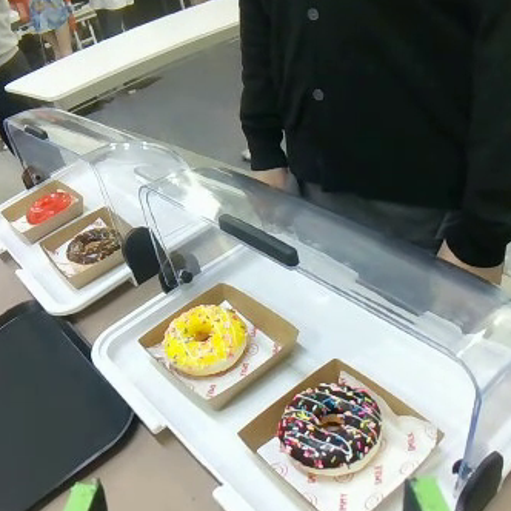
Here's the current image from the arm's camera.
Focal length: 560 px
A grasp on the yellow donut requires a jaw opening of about 9.4 centimeters.
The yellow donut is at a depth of 62.4 centimeters.
